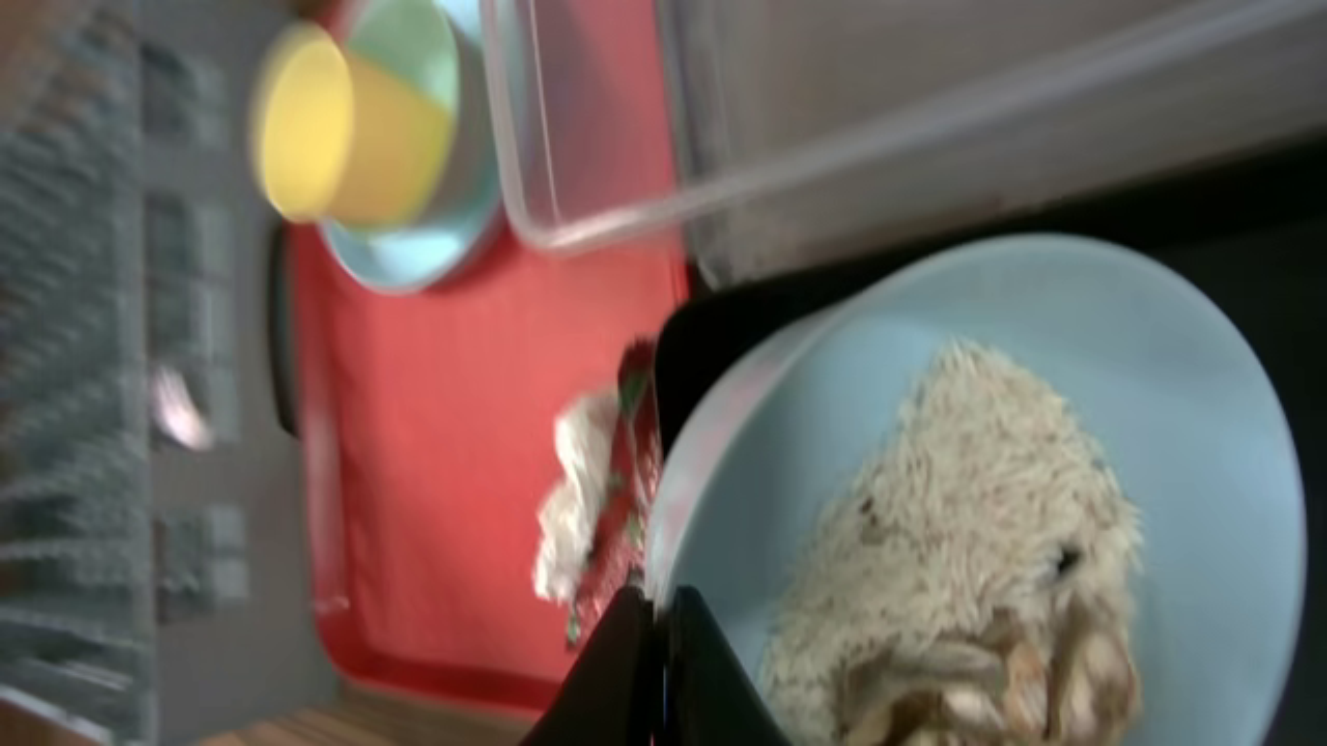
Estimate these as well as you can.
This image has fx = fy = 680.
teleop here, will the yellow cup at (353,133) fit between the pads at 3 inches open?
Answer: No
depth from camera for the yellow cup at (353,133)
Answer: Roughly 270 millimetres from the viewpoint.
